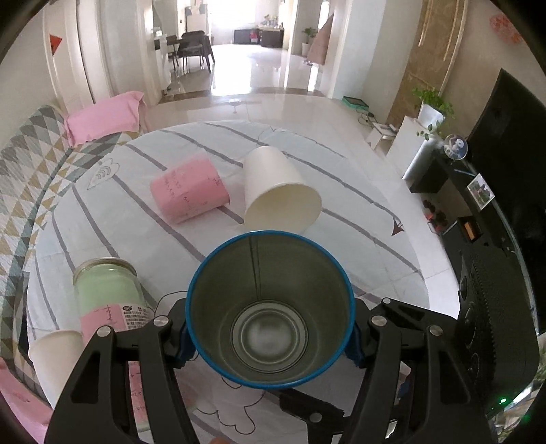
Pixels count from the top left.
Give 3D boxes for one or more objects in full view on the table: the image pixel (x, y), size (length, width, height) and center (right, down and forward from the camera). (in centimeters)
white paper cup: [277, 197], [8.3, 6.8, 6.7], [0.5, -3.6, 21.1] cm
pink paper packet: [194, 187], [7.1, 4.1, 5.6], [-8.4, -2.7, 20.1] cm

